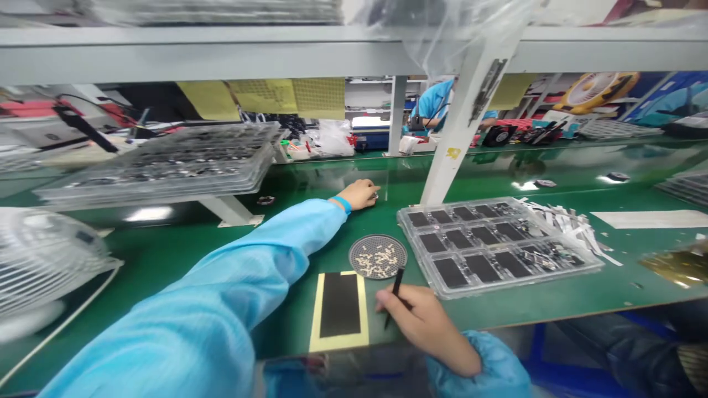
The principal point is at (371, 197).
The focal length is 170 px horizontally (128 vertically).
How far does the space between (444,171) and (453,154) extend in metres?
0.049

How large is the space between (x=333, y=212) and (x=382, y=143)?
1.971 feet

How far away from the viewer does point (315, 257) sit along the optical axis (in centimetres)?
35.1

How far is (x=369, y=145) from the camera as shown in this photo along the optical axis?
790mm

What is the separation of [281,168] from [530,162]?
1.359 metres

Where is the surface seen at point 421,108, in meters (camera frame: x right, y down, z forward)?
(0.236, -0.558, 0.815)

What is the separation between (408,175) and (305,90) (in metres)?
0.610

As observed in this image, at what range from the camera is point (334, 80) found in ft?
1.700

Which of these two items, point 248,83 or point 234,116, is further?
point 234,116

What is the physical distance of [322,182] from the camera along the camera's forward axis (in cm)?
90.5

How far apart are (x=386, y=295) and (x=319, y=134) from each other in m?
0.840

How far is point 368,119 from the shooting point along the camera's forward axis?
836 millimetres

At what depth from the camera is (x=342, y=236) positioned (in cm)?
39.1

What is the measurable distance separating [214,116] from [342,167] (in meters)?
0.510

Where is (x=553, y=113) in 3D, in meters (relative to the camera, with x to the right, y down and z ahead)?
(0.966, -0.592, 0.914)

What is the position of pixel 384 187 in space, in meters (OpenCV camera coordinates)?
(0.071, -0.078, 0.985)

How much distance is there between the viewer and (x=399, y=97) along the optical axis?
596 mm

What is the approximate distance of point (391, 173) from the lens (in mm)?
903

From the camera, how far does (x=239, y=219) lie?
0.426 meters
